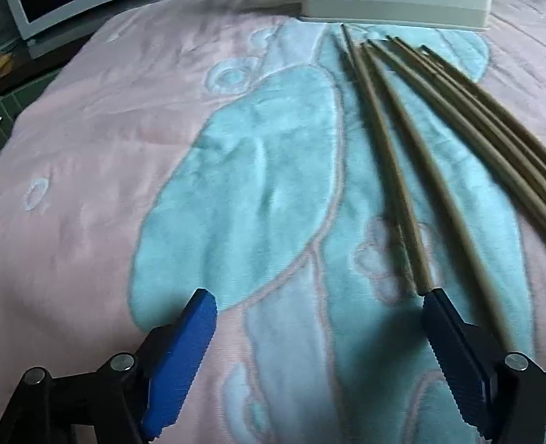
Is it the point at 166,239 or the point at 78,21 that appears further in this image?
the point at 78,21

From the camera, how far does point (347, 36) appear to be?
24.5 centimetres

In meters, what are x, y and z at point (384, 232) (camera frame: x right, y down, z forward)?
(0.048, 0.005, 0.139)

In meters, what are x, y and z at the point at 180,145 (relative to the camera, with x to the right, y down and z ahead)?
(-0.056, -0.045, 0.191)

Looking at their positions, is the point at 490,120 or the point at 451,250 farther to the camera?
the point at 490,120

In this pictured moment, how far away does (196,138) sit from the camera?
0.192 meters

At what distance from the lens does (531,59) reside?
20.4 cm

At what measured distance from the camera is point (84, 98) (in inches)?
10.18

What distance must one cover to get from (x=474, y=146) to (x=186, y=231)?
0.511ft

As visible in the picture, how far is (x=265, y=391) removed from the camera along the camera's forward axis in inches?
4.32

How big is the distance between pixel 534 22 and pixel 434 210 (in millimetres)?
346

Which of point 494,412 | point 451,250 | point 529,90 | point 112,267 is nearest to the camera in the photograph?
point 494,412

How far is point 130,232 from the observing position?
15.9 cm

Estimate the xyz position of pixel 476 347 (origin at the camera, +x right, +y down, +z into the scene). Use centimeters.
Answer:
(5.3, 3.5, 7.4)

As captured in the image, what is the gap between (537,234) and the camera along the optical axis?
12.1 centimetres

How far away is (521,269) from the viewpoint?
115mm

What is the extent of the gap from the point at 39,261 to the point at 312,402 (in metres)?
0.162

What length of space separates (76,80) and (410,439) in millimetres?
398

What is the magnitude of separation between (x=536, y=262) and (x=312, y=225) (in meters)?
0.104

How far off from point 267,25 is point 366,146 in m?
0.193

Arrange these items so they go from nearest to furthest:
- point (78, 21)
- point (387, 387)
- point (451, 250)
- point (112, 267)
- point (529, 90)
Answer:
point (387, 387) → point (451, 250) → point (112, 267) → point (529, 90) → point (78, 21)

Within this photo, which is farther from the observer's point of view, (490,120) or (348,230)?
(490,120)

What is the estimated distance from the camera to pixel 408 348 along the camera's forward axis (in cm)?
11.0
